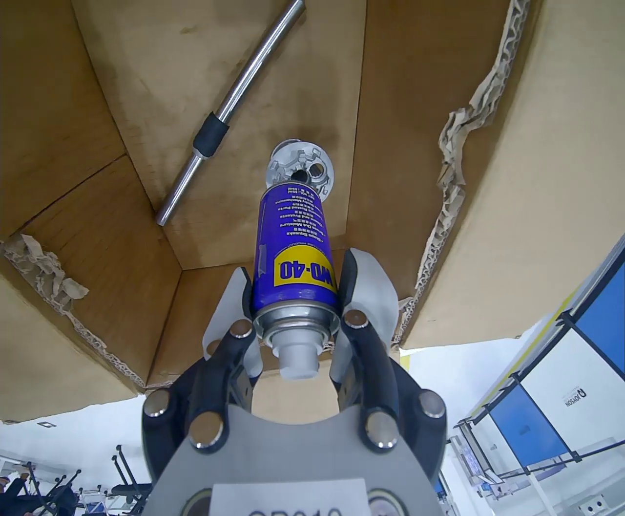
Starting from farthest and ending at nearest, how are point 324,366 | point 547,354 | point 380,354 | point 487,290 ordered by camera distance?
point 547,354, point 324,366, point 487,290, point 380,354

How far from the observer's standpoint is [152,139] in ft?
0.680

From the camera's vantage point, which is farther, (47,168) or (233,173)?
(233,173)

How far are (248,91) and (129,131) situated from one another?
4.38 inches

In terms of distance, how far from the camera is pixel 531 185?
0.111 metres

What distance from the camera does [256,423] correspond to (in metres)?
0.064

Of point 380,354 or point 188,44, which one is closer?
point 380,354

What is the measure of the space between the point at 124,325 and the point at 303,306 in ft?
0.557

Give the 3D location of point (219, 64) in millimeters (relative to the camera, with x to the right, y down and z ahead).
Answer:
(-68, -159, 181)

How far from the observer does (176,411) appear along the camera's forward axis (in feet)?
0.226

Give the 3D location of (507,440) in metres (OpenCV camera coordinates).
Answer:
(3.132, 2.718, 3.301)

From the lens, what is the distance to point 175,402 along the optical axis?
0.232 ft

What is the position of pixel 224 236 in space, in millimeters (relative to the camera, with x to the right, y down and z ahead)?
(-95, -28, 286)

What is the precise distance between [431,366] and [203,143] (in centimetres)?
267.4

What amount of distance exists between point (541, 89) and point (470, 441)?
6.275 meters

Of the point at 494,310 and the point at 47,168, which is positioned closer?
the point at 47,168

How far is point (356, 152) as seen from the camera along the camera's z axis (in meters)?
0.239

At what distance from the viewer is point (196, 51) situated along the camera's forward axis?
173mm

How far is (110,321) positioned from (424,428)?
0.205m

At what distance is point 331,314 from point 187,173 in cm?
20.2

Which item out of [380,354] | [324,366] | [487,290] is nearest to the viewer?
[380,354]

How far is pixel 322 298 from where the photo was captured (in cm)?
10.3

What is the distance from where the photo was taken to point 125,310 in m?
0.189
